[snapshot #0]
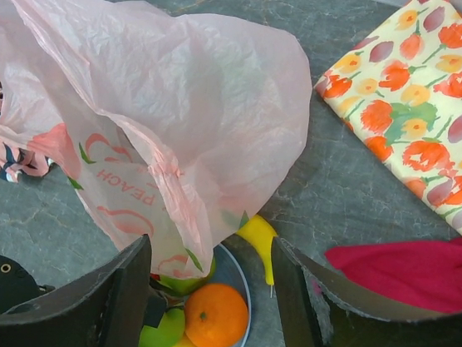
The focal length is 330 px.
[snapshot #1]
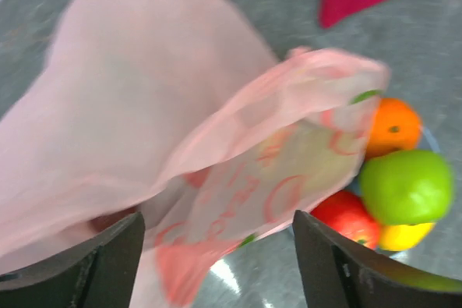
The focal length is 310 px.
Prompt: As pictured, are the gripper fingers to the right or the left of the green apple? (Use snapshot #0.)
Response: right

